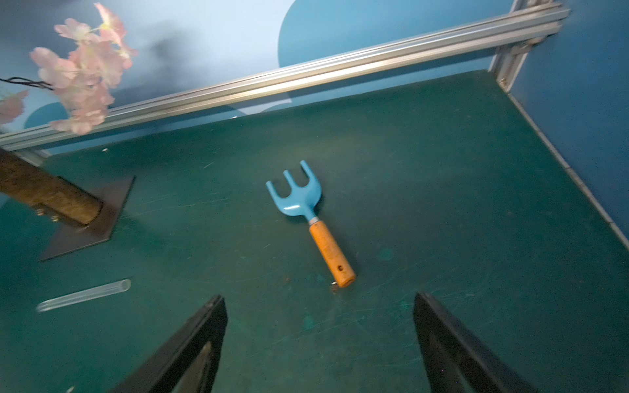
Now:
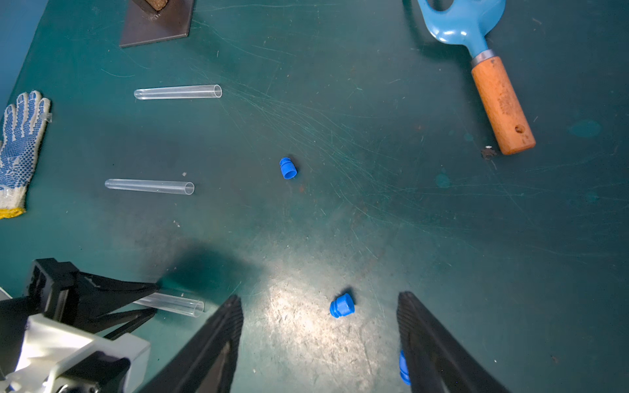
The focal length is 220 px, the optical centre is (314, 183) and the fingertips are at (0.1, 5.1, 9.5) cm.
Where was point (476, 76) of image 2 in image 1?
[312, 235]
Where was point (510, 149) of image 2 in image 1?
[340, 283]
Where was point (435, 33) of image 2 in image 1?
[284, 211]
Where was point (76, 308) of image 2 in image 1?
out of view
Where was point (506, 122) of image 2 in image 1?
[332, 264]
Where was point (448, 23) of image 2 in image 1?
[289, 204]
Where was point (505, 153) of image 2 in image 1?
[341, 286]
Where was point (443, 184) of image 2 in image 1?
[309, 325]
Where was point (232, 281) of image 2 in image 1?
out of view
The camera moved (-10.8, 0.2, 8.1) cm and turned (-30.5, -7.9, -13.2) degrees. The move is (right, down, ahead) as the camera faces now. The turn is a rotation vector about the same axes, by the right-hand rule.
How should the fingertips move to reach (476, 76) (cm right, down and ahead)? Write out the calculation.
In image 1: (312, 235)
Lens distortion: small
Without the rotation = (312, 235) rotated by (30.5, 7.9, 13.2) degrees = (345, 118)
Shift in x = 345 - 476 = -131 px
Pixels from centre = 345 - 314 = 31 px
Depth = (focal length * move right - pixels from centre * move ahead) / shift = (220 * (-10.8) - 31 * 8.1) / (-131) = (-2376 - 251.1) / (-131) = -2627.1 / (-131) = 20.1 cm
Right of the camera: about 14.8 cm
Down from the camera: about -9.1 cm
From the fingertips = (right, down, depth) - fingertips = (14.8, -9.1, 20.1) - (0.1, 5.1, 9.5) = (14.7, -14.2, 10.6) cm
Between the fingers? no
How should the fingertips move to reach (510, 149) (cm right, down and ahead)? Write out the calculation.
In image 1: (340, 283)
Lens distortion: small
Without the rotation = (340, 283) rotated by (30.5, 7.9, 13.2) degrees = (359, 168)
Shift in x = 359 - 510 = -151 px
Pixels from centre = 359 - 314 = 45 px
Depth = (focal length * move right - pixels from centre * move ahead) / shift = (220 * (-10.8) - 45 * 8.1) / (-151) = (-2376 - 364.5) / (-151) = -2740.5 / (-151) = 18.1 cm
Right of the camera: about 16.1 cm
Down from the camera: about -2.6 cm
From the fingertips = (right, down, depth) - fingertips = (16.1, -2.6, 18.1) - (0.1, 5.1, 9.5) = (16.0, -7.7, 8.6) cm
Between the fingers? no
